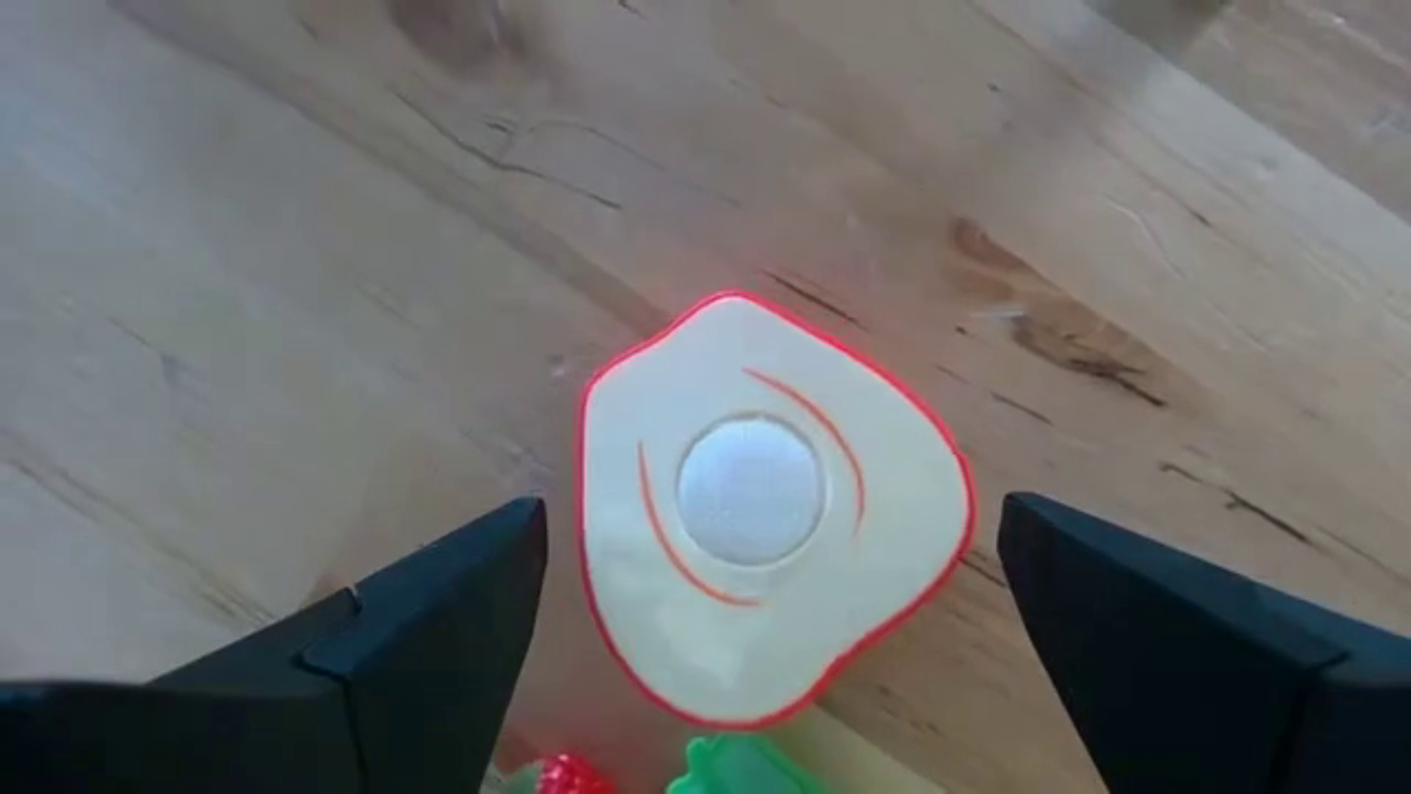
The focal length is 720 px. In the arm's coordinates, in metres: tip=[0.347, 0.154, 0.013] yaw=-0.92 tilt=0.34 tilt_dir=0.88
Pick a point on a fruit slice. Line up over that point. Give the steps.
Fruit slice: pixel (772, 508)
Going straight down, the gripper lands at: (788, 518)
Gap right in the picture ≈ -0.002 m
Gap up in the picture ≈ 0.004 m
Picture right, in the arm's axes = (cos(yaw), sin(yaw)) = (cos(-0.92), sin(-0.92)) = (0.606, -0.796)
Picture up, in the arm's axes = (-sin(yaw), cos(yaw)) = (0.796, 0.606)
Move = gap right × picture right + gap up × picture up = -0.002 × (0.606, -0.796) + 0.004 × (0.796, 0.606) = (0.002, 0.004) m
Target = tip + move = (0.347, 0.154) + (0.002, 0.004) = (0.349, 0.158) m
Length of the move = √(0.002² + 0.004²) = 0.004 m
Lined up to begin with (within 0.02 m)? 0.004 < 0.02, so yes
